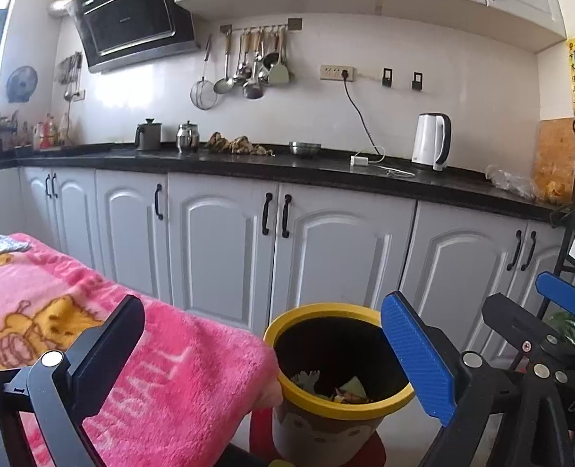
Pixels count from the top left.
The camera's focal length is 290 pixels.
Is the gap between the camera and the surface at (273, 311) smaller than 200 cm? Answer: yes
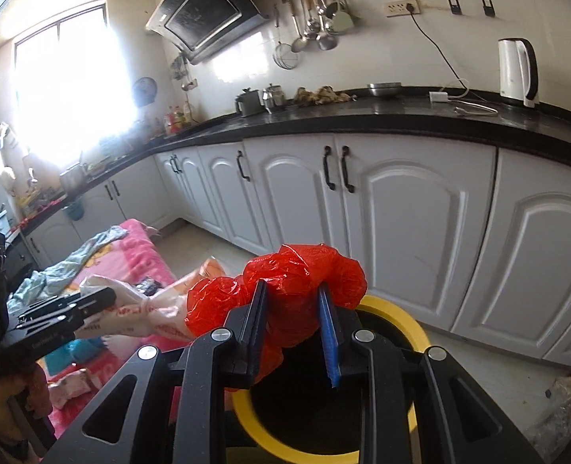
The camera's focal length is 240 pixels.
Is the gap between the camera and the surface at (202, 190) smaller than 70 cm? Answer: no
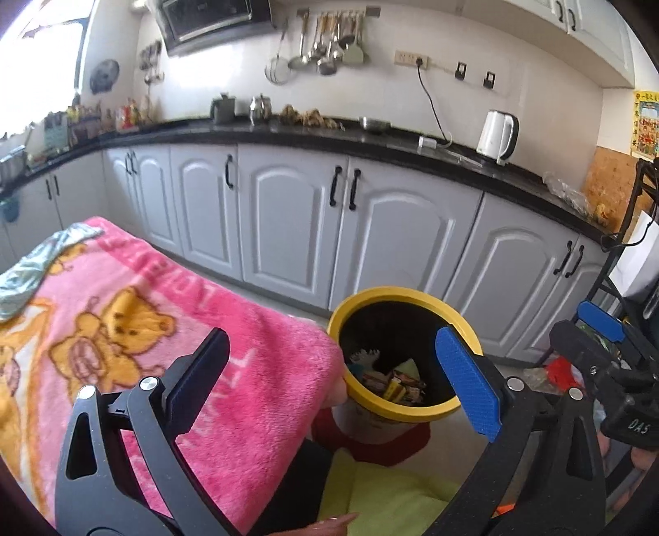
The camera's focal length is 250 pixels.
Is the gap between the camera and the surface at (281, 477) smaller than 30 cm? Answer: yes
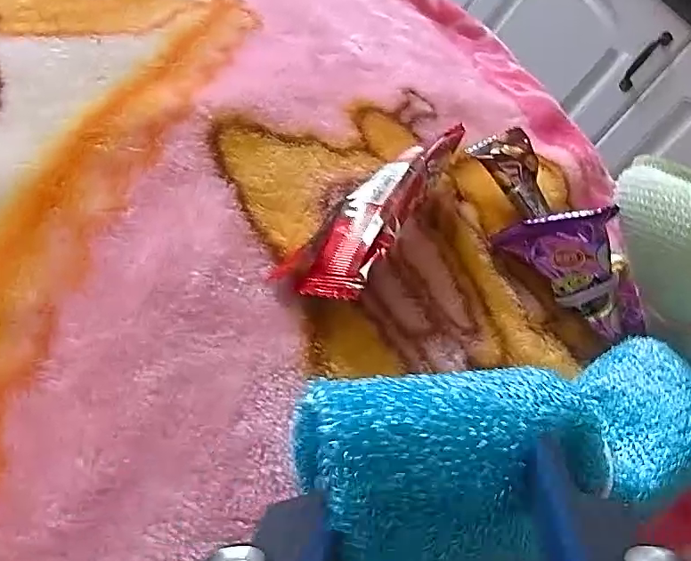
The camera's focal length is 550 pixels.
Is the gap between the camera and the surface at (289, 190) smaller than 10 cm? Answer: no
